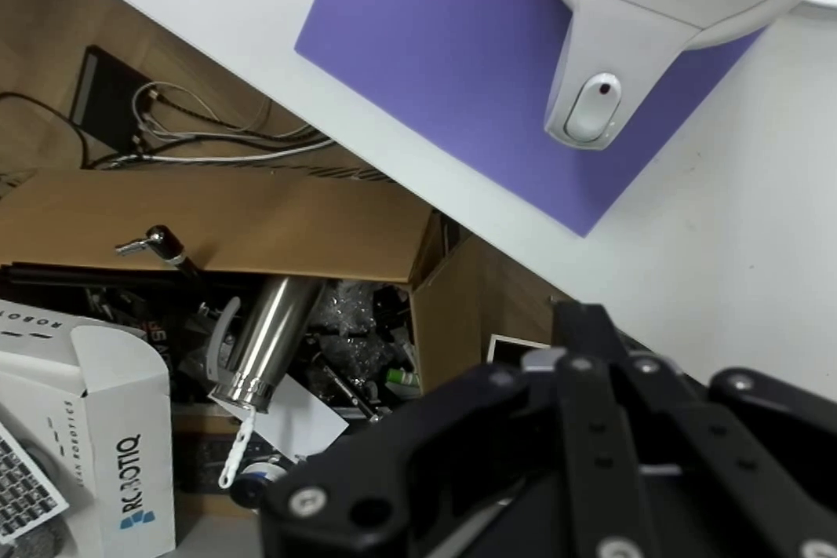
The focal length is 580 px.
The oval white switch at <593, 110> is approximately 16 millimeters in width.
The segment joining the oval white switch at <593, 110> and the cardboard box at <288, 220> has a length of 747 millimeters.
